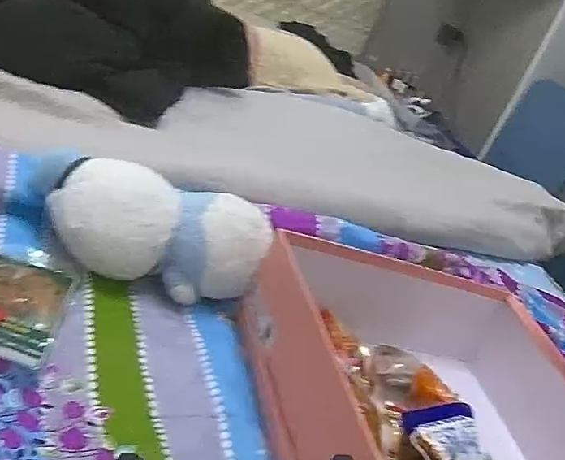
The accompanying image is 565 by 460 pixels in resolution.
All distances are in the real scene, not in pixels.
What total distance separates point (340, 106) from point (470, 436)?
0.949 meters

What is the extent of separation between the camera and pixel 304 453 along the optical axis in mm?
457

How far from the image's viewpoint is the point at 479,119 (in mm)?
2314

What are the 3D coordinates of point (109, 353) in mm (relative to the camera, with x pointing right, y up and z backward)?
(-156, -109, -527)

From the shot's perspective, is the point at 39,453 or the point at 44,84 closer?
the point at 39,453

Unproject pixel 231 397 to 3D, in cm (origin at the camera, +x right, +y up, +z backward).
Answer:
(-4.6, -15.1, -53.7)

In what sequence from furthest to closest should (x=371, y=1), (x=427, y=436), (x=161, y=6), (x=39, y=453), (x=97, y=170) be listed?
(x=371, y=1)
(x=161, y=6)
(x=97, y=170)
(x=427, y=436)
(x=39, y=453)

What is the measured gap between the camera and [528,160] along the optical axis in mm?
2086

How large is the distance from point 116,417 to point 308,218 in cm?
42.8

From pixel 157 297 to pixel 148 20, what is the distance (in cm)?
60.2

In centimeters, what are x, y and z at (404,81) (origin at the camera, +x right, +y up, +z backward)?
(50.4, 62.1, -244.2)

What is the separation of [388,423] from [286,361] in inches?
6.00

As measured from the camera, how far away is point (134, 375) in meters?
0.517

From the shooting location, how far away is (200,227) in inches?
24.20

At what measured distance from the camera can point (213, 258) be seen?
24.08 inches

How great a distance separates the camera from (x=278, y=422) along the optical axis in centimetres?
50.3

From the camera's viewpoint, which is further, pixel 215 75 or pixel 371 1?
pixel 371 1

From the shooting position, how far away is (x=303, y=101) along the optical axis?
1.229 metres

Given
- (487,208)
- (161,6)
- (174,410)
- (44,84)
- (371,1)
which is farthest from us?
(371,1)

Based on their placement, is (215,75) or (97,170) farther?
(215,75)

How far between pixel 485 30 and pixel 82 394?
2.312 m

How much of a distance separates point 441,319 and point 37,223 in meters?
0.489

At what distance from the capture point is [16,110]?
2.401 ft
